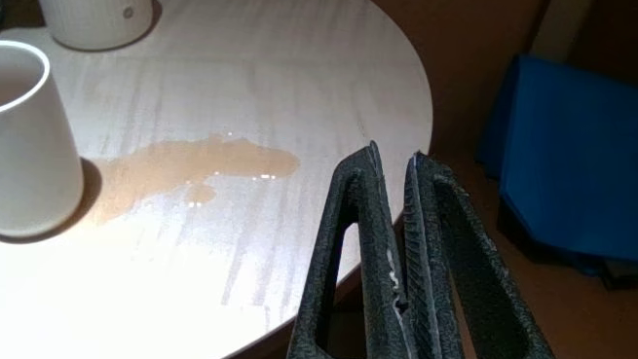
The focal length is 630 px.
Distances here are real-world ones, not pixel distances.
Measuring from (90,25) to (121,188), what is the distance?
184mm

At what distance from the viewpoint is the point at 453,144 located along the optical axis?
39.05 inches

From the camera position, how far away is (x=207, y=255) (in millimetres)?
383

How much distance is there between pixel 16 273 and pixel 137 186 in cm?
9.4

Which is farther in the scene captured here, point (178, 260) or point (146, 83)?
point (146, 83)

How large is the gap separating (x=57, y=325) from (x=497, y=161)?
1.911 feet

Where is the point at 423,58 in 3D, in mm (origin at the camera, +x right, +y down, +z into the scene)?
(147, -170, 877)

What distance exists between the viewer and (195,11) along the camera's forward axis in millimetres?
610

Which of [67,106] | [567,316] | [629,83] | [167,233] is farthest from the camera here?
[629,83]

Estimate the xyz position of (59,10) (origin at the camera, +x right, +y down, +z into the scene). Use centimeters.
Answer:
(-21.6, -14.1, 53.3)

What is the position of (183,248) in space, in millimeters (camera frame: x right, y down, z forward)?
(-83, 43, 387)

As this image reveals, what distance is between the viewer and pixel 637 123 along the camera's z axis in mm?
755

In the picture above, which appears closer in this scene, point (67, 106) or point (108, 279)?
point (108, 279)

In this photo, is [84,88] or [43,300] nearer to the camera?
[43,300]

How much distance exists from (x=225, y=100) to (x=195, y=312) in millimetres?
205

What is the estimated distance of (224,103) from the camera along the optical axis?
49.8 centimetres

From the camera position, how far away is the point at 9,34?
57.1 centimetres

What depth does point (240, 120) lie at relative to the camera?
0.483 metres

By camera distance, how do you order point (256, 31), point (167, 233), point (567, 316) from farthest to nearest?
point (567, 316) > point (256, 31) > point (167, 233)

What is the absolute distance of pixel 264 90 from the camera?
512 millimetres

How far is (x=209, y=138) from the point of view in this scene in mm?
467

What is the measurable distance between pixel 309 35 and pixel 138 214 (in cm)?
25.3

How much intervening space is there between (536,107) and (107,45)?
0.490m
